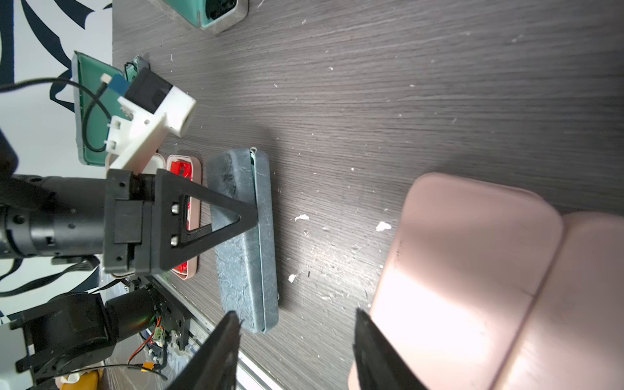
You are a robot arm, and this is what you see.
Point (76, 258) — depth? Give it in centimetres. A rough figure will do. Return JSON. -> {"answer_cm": 16}
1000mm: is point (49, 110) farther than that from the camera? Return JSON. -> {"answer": false}
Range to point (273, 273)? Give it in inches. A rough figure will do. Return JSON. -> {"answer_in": 8}
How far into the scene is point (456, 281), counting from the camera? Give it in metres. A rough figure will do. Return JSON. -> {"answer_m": 0.12}
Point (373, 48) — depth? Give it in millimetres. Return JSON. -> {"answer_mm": 168}
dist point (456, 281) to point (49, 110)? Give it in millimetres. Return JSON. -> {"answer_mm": 757}
